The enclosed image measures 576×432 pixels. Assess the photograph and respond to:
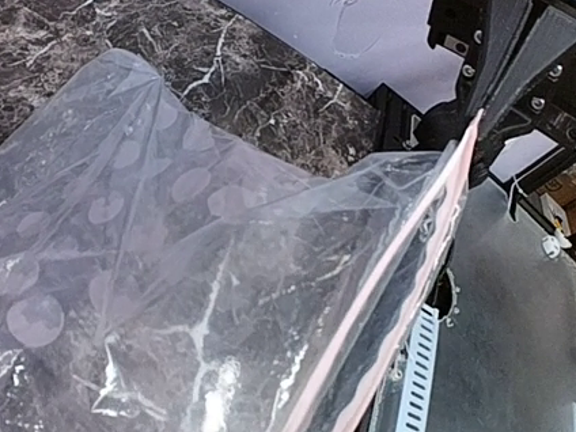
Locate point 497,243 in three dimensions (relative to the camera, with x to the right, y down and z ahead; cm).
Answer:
(31.1, 3.9, 64.3)

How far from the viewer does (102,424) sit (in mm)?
225

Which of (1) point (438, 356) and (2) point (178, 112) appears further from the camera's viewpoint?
(1) point (438, 356)

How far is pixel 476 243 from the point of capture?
23.89 inches

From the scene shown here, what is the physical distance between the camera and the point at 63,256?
10.92 inches

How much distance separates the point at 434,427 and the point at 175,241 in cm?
30.3

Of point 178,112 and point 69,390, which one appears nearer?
point 69,390

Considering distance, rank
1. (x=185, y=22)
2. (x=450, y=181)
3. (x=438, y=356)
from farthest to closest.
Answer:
(x=185, y=22)
(x=438, y=356)
(x=450, y=181)

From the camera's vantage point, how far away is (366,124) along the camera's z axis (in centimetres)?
60.1

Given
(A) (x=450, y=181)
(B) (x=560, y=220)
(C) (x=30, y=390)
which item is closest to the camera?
(A) (x=450, y=181)

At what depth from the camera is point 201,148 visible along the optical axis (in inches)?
16.11

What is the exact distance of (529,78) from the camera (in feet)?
0.528

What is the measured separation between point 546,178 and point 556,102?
0.572 metres

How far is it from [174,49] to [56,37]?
13.0 cm

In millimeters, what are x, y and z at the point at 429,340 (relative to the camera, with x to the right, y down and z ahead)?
(150, 128, 462)

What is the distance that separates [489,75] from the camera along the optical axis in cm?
16.4

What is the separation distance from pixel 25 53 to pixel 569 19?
1.380 ft

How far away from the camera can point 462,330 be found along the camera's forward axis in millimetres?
500

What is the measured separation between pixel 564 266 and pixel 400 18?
531mm

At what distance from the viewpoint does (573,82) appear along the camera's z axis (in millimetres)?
190

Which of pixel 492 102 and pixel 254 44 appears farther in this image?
pixel 254 44

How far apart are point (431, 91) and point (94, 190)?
534mm

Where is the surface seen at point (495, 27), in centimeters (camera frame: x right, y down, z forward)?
(8.6, -7.6, 16.8)
